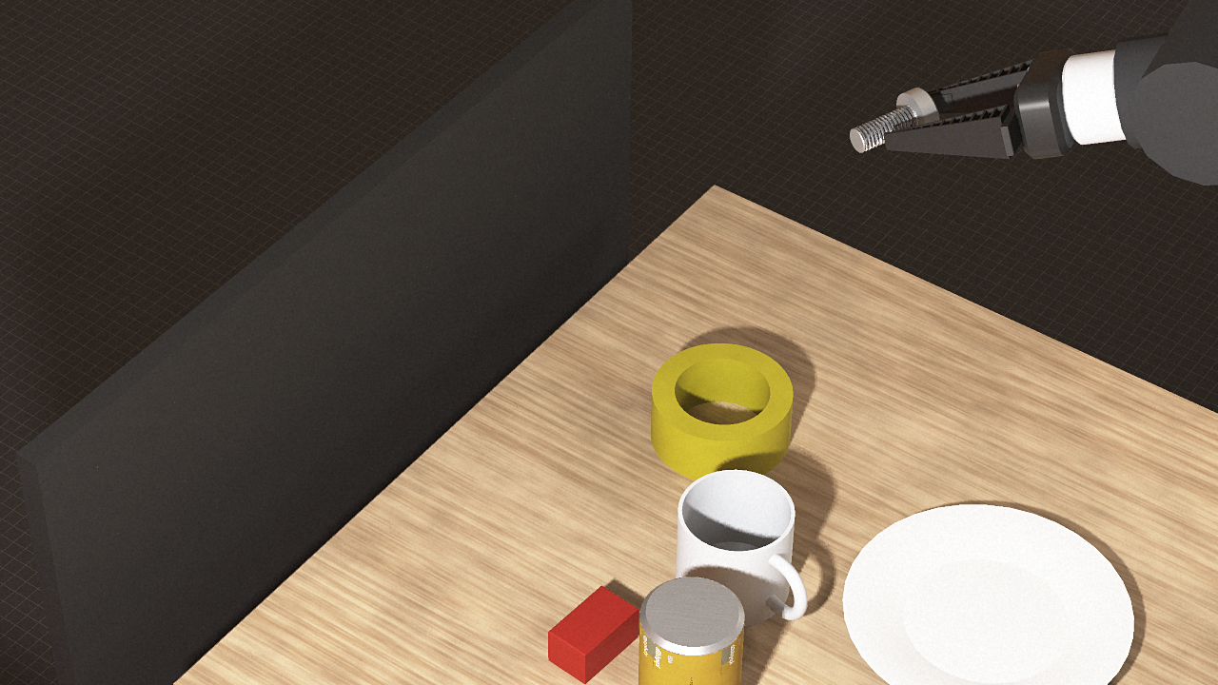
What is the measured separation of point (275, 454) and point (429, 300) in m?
0.202

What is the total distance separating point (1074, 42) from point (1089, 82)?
88.30 inches

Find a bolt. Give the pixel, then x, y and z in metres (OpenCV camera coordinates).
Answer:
(905,116), at (0.220, -0.168, 2.142)

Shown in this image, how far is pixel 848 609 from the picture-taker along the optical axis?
84.97 inches

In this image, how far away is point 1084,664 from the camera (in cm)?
212.7

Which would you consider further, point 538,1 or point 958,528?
point 538,1

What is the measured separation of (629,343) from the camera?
7.858 ft

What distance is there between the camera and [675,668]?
201.8cm

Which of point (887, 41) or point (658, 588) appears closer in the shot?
point (658, 588)

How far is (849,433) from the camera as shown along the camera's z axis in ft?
7.610

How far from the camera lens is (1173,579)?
7.235ft

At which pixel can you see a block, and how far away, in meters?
[593, 635], 2.115 meters

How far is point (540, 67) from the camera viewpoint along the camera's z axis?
7.902 feet

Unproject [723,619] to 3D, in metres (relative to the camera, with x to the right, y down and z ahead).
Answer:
(0.081, 0.195, 2.025)

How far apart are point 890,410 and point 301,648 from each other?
1.725ft

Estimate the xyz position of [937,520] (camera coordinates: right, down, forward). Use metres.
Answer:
(0.254, 0.138, 2.229)

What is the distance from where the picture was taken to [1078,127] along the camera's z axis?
206.5 centimetres

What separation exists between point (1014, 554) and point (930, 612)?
0.296 ft

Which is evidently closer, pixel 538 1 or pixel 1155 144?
pixel 1155 144
